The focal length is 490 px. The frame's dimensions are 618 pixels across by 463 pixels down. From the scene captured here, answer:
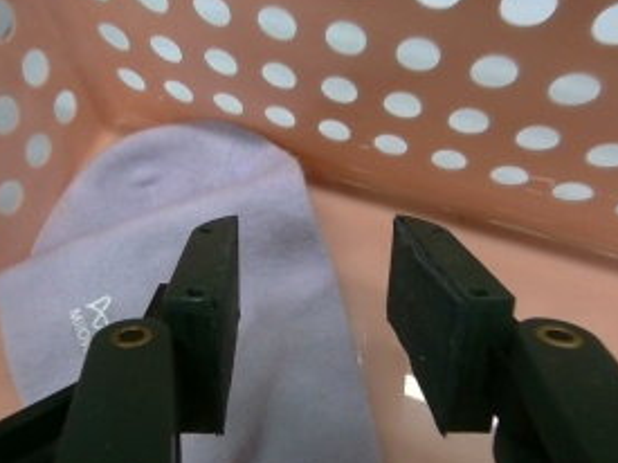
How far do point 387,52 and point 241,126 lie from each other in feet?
0.168

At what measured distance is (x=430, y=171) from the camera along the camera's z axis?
0.427 ft

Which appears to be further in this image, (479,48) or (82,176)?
(82,176)

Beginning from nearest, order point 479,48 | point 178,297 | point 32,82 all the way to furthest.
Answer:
point 178,297 → point 479,48 → point 32,82

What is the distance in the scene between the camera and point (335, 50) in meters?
0.104

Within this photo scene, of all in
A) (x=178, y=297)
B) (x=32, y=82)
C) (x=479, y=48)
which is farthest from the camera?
(x=32, y=82)

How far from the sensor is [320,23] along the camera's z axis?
0.099 metres

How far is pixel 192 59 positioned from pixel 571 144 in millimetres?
89

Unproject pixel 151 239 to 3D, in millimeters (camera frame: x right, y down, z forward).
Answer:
(-39, 2, 119)

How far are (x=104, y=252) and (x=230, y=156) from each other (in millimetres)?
42

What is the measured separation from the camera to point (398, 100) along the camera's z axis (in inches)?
4.37

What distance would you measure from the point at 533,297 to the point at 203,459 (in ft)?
0.304

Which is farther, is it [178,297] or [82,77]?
[82,77]

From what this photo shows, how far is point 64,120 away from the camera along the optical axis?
0.131 m

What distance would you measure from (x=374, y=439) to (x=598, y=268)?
3.07 inches

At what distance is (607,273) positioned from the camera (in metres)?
0.136

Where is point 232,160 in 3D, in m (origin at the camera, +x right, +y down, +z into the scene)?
(-0.021, -0.019, 0.132)

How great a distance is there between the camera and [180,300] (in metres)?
0.070

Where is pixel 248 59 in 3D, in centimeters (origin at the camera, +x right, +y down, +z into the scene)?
(-1.4, -4.1, 11.4)

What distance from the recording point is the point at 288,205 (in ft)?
0.390

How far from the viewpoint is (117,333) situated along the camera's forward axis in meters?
0.068

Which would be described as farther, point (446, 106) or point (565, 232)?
point (565, 232)
